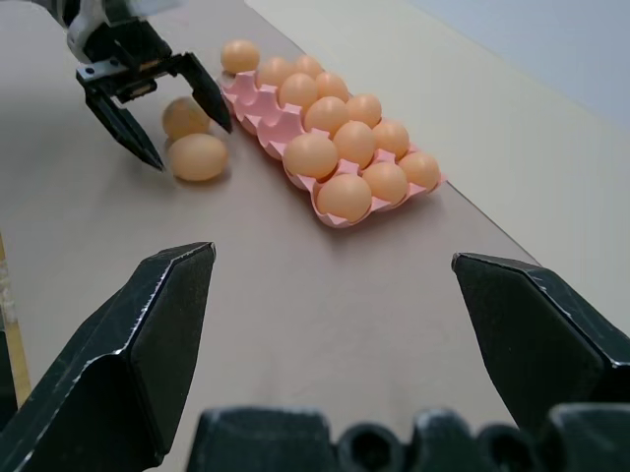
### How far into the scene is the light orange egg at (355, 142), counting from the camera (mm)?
336 mm

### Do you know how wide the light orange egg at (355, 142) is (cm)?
3.7 cm

